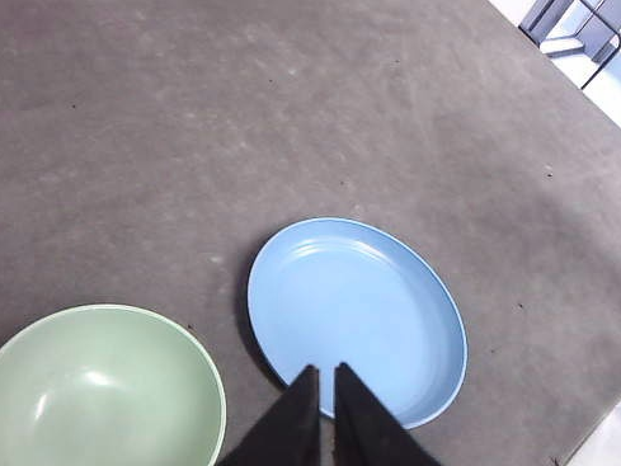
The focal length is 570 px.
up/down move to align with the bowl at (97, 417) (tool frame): 6 in down
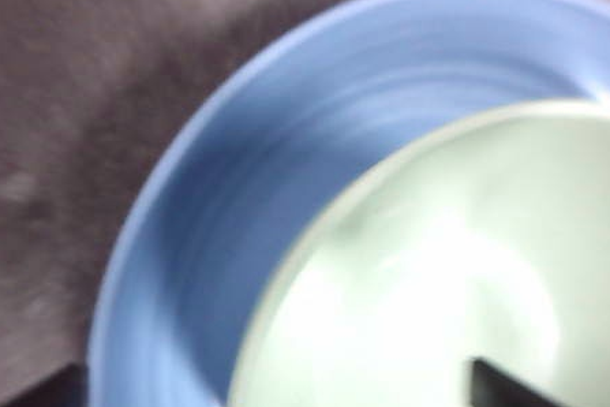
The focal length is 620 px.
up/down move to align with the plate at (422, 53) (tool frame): 2 in up
